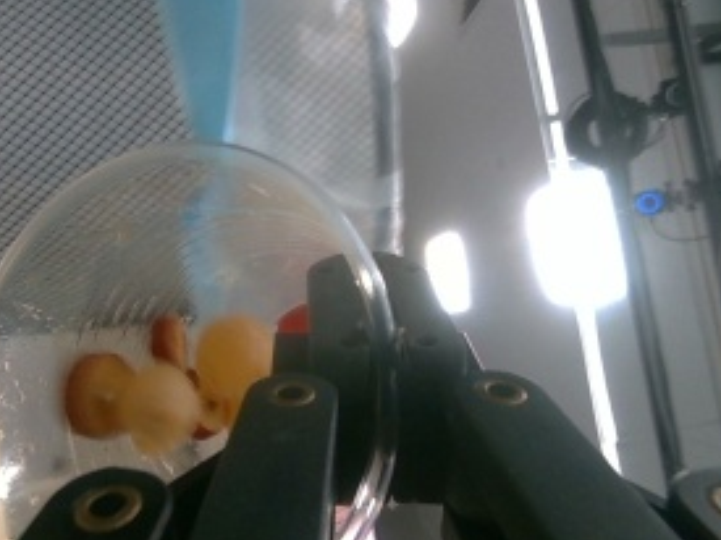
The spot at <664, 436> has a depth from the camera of 163 cm.
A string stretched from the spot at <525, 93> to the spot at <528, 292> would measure 67 cm.
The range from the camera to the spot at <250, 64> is 17 cm.
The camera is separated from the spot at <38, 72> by 18 cm.
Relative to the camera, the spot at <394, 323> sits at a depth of 9 cm.
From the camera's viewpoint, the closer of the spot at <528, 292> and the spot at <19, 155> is the spot at <19, 155>.
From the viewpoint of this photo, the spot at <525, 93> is 193 cm away.
